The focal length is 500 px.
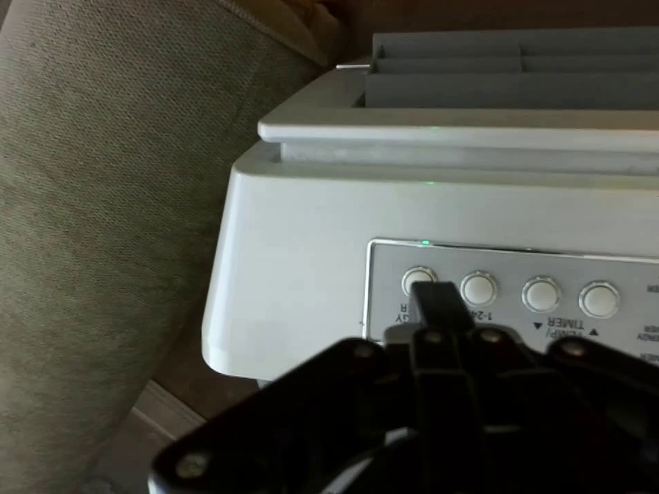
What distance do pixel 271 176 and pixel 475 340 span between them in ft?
0.474

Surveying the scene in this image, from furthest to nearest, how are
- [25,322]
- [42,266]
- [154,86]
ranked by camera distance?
1. [25,322]
2. [42,266]
3. [154,86]

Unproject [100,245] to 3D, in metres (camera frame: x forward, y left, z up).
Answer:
(0.431, 0.193, 0.001)

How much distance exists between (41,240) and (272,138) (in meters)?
0.291

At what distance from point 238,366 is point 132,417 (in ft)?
4.229

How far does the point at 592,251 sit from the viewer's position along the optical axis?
203mm

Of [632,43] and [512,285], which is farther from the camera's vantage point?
[632,43]

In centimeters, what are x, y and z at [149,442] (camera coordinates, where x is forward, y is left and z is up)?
(134.2, 47.3, -51.6)

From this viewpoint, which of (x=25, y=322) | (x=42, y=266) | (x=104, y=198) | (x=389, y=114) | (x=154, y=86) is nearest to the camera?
(x=389, y=114)

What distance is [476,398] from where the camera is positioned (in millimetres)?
96

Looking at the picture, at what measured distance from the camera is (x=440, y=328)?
13.2cm

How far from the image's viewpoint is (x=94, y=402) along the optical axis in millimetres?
545

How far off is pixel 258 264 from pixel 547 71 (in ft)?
0.595

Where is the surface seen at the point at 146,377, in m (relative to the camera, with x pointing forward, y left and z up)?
(0.577, 0.207, -0.148)

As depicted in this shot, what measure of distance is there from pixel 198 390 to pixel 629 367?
1.374 m

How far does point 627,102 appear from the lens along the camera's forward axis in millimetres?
247

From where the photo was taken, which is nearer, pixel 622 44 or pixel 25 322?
pixel 622 44

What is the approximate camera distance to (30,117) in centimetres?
39.8

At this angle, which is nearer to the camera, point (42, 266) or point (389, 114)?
point (389, 114)

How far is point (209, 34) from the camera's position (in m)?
0.354

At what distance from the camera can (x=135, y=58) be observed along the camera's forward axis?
1.185ft

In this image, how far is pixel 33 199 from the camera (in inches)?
16.59

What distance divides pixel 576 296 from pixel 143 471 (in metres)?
1.312
